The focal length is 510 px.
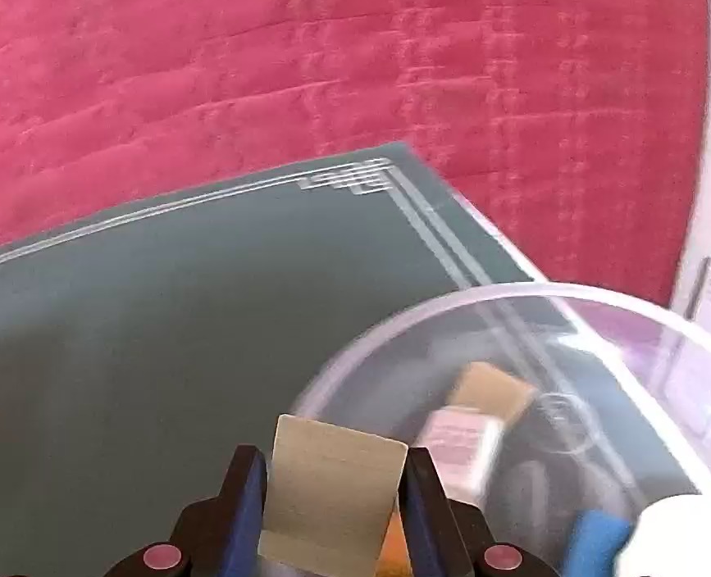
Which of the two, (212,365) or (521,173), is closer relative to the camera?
(212,365)

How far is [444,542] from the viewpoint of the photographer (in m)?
0.079

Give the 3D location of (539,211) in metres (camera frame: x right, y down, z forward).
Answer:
(0.229, -0.098, 0.598)

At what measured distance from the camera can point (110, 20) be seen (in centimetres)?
38.7

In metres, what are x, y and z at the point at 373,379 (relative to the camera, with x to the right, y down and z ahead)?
(0.008, 0.039, 0.218)

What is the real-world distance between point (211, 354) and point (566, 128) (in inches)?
19.38

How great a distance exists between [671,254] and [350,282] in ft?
2.130

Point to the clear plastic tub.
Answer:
(615, 315)

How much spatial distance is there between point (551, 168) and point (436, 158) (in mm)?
153

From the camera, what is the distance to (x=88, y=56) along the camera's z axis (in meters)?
0.399

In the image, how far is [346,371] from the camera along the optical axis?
0.692 ft

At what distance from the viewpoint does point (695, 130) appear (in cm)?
60.0

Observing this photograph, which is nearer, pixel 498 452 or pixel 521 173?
pixel 498 452

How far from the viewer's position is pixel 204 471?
213 millimetres

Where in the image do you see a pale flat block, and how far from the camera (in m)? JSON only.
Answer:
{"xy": [334, 500], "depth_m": 0.106}

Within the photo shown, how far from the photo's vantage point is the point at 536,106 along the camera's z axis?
1.748 ft

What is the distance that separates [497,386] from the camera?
221 millimetres

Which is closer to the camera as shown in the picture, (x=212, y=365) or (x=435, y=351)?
(x=435, y=351)

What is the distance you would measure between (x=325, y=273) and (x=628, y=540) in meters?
0.246
